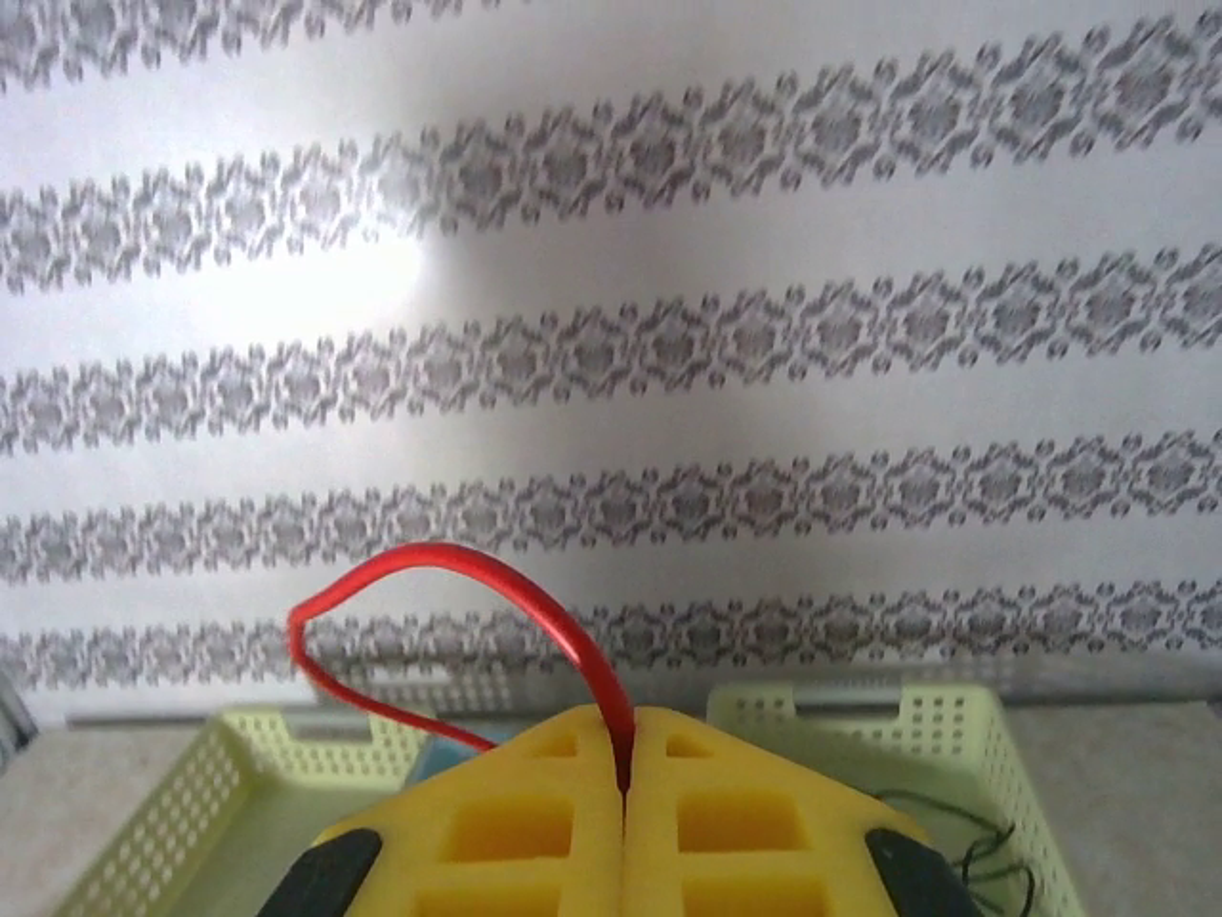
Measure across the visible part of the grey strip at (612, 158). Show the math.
Actual size ≈ 6.7 cm
Edges: (605, 102), (619, 208)
Size in the image = sqrt((619 - 605)^2 + (208 - 102)^2) = 107 px
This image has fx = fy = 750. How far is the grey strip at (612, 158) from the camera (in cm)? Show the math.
Depth = focal length * actual size / size in the image = 750 * 6.7 / 107 = 47.0 cm
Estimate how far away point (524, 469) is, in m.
0.616
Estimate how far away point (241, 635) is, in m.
0.729
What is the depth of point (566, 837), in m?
0.072
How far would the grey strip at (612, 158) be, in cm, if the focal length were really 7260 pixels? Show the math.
Depth = focal length * actual size / size in the image = 7260 * 6.7 / 107 = 454.6 cm
